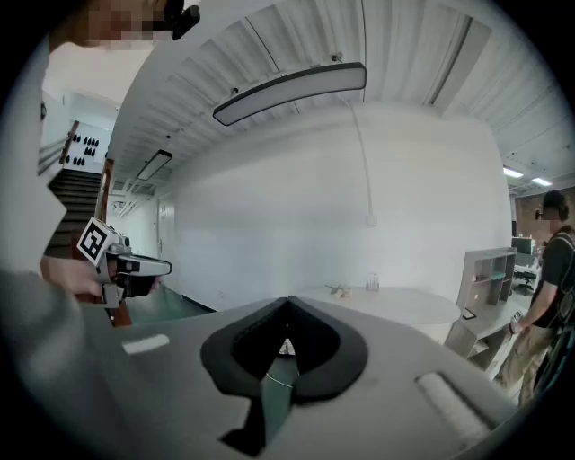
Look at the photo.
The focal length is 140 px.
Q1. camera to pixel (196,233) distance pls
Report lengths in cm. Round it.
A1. roughly 180 cm

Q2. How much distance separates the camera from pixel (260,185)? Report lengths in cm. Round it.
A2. roughly 140 cm

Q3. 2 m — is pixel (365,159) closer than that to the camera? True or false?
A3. true

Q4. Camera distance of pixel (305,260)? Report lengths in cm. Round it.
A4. roughly 123 cm

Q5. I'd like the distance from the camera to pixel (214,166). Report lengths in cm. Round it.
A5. roughly 168 cm

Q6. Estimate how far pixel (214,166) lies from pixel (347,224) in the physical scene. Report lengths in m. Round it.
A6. roughly 1.84 m

